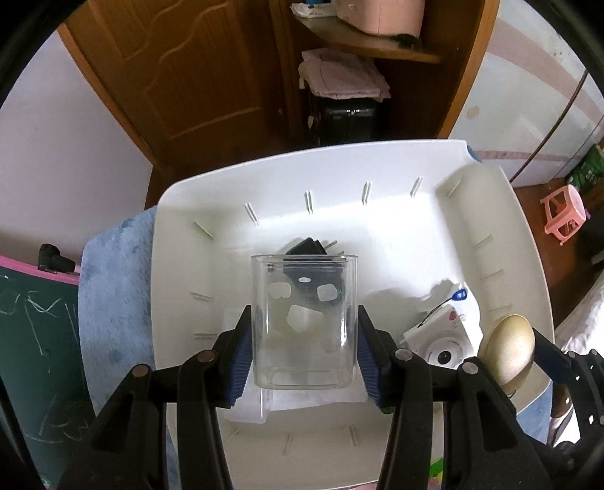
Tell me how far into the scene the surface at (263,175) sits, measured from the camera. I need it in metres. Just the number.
0.179
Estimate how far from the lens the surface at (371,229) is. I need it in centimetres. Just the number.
22.8
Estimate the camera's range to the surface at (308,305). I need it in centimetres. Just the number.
10.5
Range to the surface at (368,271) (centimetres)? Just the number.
21.5
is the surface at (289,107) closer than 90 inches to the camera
yes
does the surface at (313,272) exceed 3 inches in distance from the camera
yes
